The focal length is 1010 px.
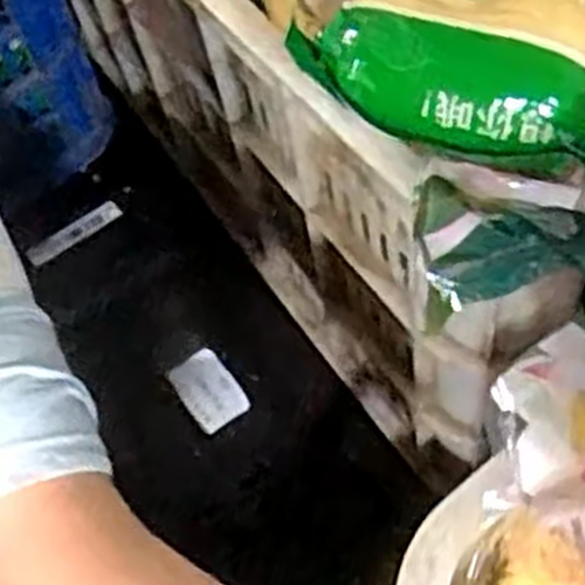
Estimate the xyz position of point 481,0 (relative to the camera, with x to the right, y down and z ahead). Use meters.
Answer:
(0.075, -0.115, 0.390)

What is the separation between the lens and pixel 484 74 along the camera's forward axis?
1.232ft

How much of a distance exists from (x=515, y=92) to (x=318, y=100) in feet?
0.315

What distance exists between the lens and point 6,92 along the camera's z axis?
759mm

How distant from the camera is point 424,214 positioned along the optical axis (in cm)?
38.8

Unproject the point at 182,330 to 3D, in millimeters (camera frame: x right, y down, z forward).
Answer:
(-84, 29, 783)

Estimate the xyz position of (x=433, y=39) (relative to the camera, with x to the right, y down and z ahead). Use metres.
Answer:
(0.054, -0.097, 0.381)

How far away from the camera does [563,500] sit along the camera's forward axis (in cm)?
32.0

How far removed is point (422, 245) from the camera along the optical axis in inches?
14.90

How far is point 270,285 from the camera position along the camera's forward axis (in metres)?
0.764

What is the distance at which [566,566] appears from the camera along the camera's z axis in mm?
304

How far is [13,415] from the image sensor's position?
32.8 cm

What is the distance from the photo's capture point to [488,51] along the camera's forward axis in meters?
0.376

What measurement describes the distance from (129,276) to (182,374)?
0.347 ft
